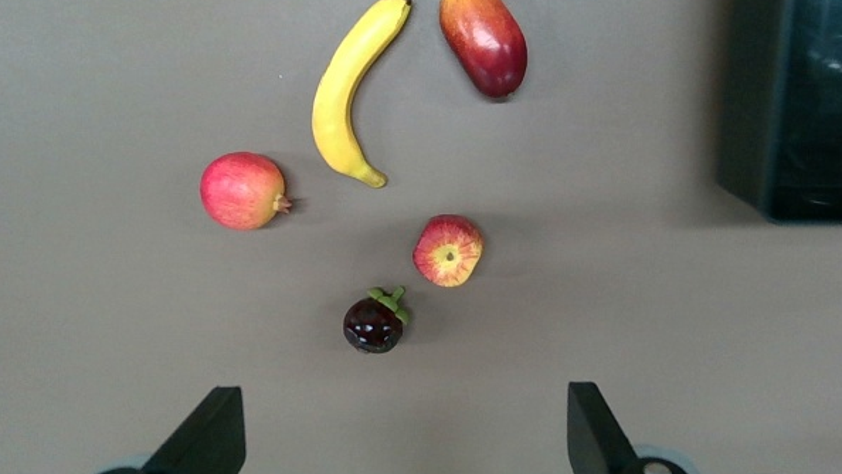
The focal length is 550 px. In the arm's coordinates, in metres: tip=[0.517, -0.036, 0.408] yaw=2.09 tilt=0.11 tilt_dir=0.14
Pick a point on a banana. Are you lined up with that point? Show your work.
Banana: pixel (352, 91)
Where the gripper would land: (450, 172)
Offset right in the picture ≈ -0.094 m
Offset up in the picture ≈ 0.085 m
Picture right, in the arm's axes = (cos(yaw), sin(yaw)) = (cos(2.09), sin(2.09)) = (-0.496, 0.868)
Picture up, in the arm's axes = (-sin(yaw), cos(yaw)) = (-0.868, -0.496)
Move = offset right · picture right + offset up · picture up = -0.094 · (-0.496, 0.868) + 0.085 · (-0.868, -0.496) = (-0.027, -0.124) m
Goal = tip + move = (0.517, -0.036) + (-0.027, -0.124) = (0.490, -0.160) m
Distance to move = √((-0.027)² + (-0.124)²) = 0.127 m
Lined up (within 0.02 m)? 0.127 ≥ 0.02, so no
